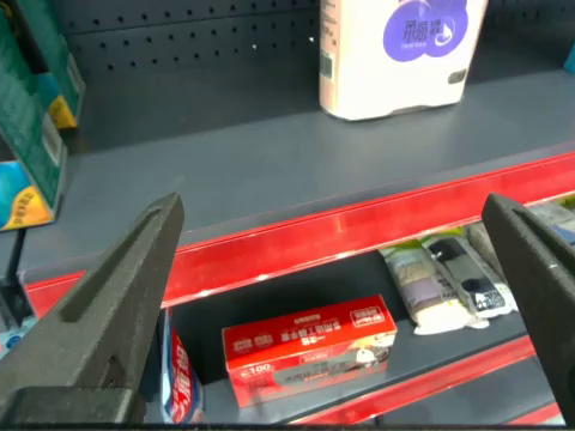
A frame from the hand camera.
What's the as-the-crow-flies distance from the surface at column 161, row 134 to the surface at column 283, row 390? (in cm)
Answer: It comes to 40.8 centimeters.
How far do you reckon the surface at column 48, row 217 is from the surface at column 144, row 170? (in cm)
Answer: That's roughly 8.1 centimeters.
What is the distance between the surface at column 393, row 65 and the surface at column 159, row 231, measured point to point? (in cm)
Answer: They're about 30.6 centimeters apart.
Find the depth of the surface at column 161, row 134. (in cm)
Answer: I'd say 38.2 centimeters.
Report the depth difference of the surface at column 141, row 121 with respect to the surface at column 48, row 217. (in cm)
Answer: About 11.3 centimeters further away.
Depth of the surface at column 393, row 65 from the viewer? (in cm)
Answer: Looks like 35.3 centimeters.
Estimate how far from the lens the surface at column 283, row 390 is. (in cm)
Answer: It's roughly 57.9 centimeters from the lens.
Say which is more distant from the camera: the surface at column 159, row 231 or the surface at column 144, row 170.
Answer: It would be the surface at column 144, row 170.
